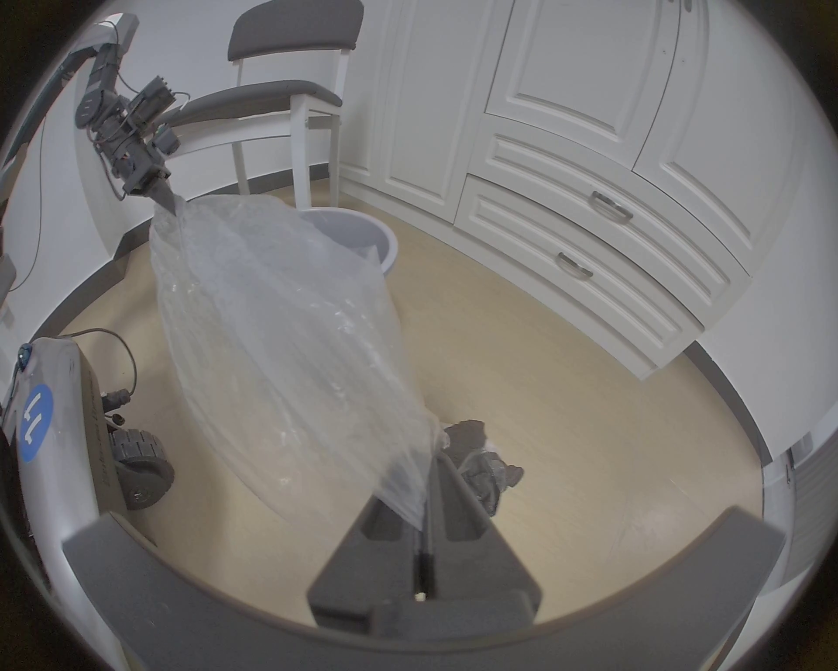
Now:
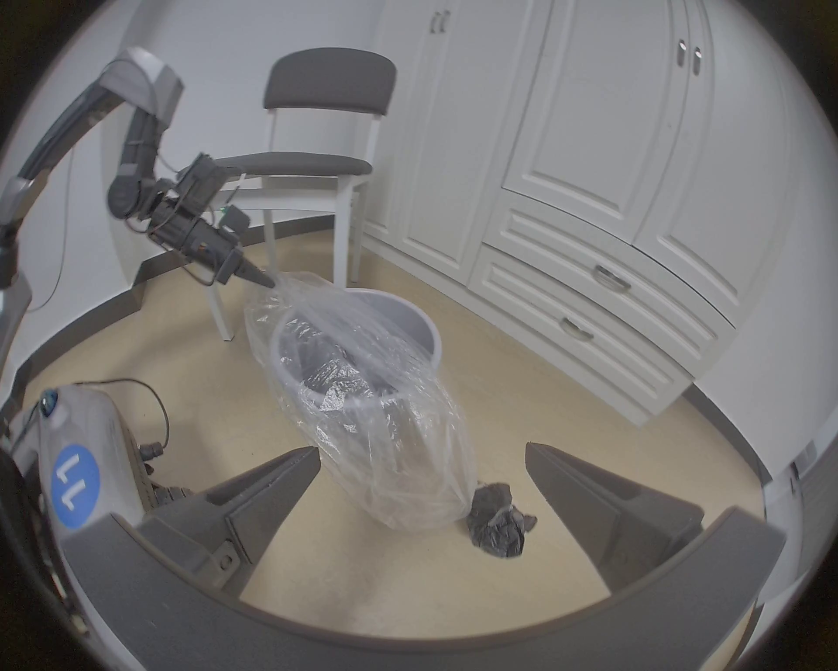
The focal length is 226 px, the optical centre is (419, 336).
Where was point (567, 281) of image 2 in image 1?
[561, 211]
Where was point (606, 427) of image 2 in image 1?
[606, 376]
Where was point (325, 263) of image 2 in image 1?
hidden
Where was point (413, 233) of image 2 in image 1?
[395, 172]
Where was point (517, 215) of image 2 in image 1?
[504, 141]
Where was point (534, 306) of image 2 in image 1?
[526, 241]
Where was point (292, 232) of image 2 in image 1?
[271, 186]
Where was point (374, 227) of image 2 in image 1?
[355, 171]
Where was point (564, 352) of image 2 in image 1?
[560, 293]
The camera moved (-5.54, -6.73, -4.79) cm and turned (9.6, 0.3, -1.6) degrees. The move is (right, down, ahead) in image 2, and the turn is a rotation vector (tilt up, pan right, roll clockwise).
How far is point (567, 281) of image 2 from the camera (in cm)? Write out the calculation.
Match in image 1: (561, 211)
Lens distortion: too large to triangulate
Estimated depth ≈ 56.1 cm
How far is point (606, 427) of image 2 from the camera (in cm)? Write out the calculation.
Match in image 1: (606, 376)
Lens distortion: too large to triangulate
Estimated depth ≈ 53.6 cm
